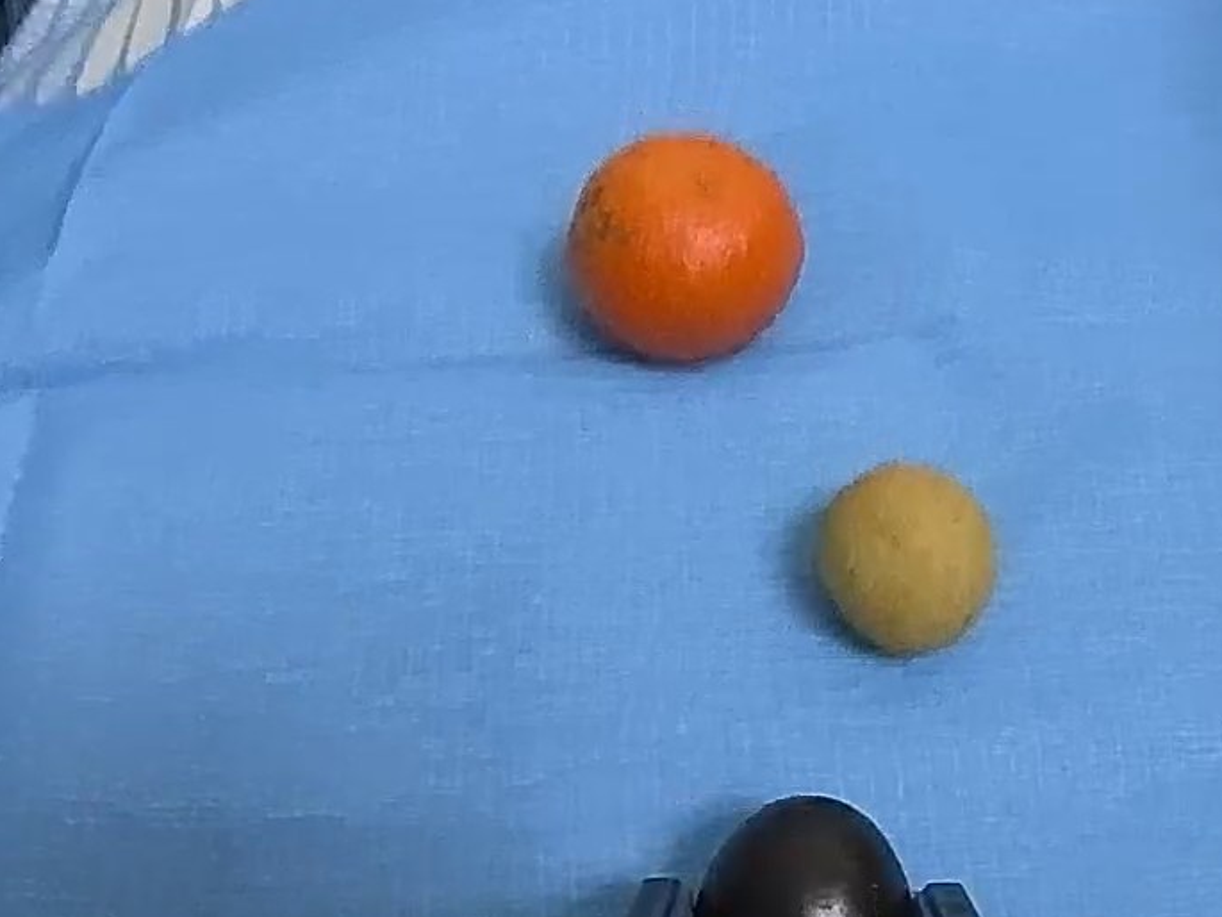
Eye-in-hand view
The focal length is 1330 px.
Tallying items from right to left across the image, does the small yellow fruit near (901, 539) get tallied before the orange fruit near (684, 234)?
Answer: yes
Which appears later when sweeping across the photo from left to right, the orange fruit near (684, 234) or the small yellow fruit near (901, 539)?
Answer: the small yellow fruit
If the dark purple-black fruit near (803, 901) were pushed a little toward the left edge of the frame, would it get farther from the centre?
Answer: no
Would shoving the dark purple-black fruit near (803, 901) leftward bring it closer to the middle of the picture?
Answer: yes
